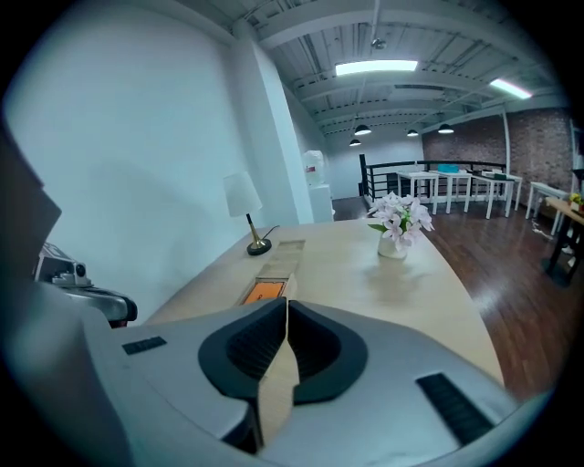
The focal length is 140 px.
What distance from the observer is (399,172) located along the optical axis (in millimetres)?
2345

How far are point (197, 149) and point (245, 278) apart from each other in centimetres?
73.1

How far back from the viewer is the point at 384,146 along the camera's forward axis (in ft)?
13.04

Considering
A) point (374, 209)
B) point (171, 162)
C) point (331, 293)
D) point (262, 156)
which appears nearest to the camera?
point (331, 293)

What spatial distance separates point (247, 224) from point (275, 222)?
0.36 meters

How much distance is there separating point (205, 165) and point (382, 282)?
0.96 meters

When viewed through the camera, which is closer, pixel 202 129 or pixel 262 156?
pixel 202 129

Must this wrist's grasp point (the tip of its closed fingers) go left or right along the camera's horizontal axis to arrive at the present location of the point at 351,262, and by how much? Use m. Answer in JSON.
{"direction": "right", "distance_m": 0.218}

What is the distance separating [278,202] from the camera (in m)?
1.22

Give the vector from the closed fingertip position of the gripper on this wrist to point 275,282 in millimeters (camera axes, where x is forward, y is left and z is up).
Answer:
(236, 33, -78)

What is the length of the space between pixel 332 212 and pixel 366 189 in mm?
2698

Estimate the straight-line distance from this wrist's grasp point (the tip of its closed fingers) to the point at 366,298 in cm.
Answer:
30.5

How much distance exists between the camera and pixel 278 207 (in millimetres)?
1240

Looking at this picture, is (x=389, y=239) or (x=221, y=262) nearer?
(x=389, y=239)

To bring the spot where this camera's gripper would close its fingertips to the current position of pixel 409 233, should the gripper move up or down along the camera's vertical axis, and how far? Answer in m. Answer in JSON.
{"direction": "up", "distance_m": 0.049}

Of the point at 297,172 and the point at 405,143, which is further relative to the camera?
the point at 405,143

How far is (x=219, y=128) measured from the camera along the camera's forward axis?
2.406 ft

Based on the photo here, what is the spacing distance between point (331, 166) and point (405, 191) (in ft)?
10.20

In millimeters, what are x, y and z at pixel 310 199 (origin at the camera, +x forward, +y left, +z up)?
(1749, -260, 420)

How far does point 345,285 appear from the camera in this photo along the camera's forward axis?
1.206 feet

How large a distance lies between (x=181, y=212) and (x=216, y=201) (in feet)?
0.76

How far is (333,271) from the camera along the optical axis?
43.3 cm

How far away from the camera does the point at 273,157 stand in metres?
1.06

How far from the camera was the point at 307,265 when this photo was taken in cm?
49.5

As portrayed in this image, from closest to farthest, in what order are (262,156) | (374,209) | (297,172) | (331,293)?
1. (331,293)
2. (374,209)
3. (262,156)
4. (297,172)

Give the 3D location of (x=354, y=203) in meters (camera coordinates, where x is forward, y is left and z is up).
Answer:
(3.731, -1.842, 0.803)

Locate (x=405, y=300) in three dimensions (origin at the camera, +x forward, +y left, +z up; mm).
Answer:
(257, -279, -168)
